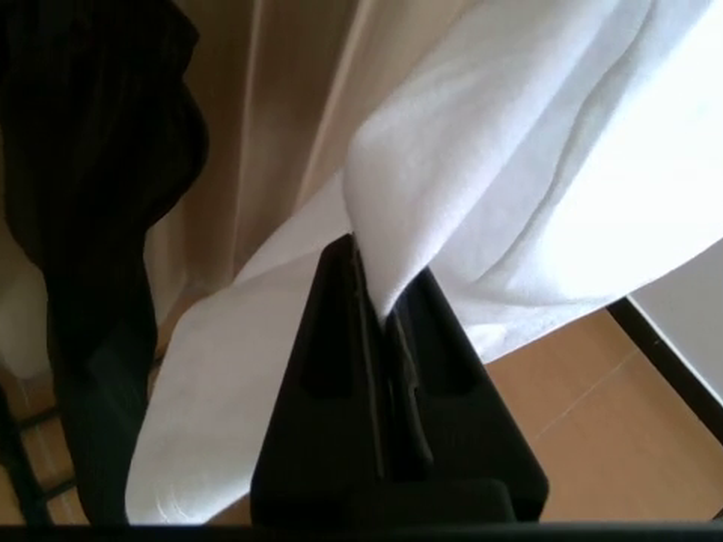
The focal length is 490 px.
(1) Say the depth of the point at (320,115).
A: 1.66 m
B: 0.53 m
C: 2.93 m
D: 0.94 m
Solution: D
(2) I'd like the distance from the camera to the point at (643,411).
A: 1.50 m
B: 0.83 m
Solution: A
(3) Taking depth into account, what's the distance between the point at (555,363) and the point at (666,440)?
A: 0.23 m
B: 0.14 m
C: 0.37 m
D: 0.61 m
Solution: C
